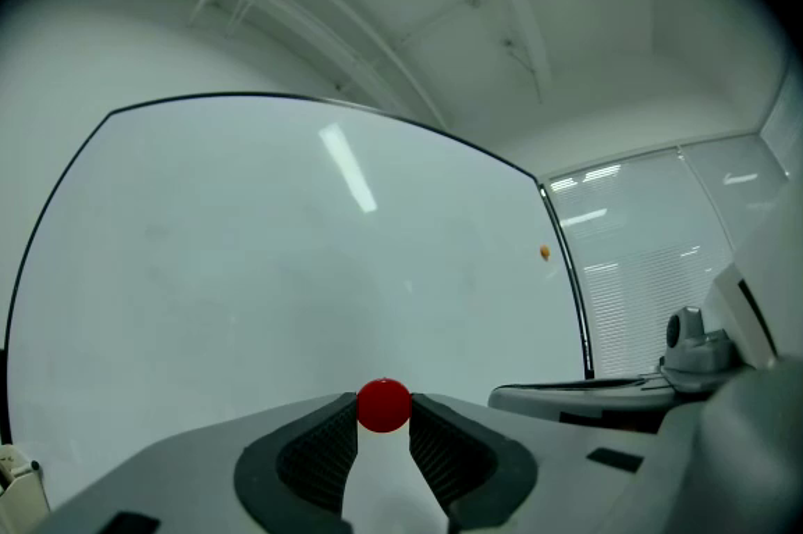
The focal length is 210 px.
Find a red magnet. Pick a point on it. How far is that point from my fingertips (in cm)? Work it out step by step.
Where the fingertips would meet: at (395, 389), depth ≈ 11.0 cm
Red magnet: at (384, 406), depth ≈ 9.3 cm
Ahead = object depth − fingertip depth = 9.3 − 11.0 = -1.7 cm
Right of the fingertips ≈ -0.6 cm
Down from the fingertips ≈ 0.1 cm
Straight-line distance = √(ahead² + right² + down²) = √((-1.7)² + (-0.6)² + 0.1²) = 1.8 cm
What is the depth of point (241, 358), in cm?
18.7
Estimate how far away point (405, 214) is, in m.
0.300
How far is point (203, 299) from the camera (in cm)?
18.8
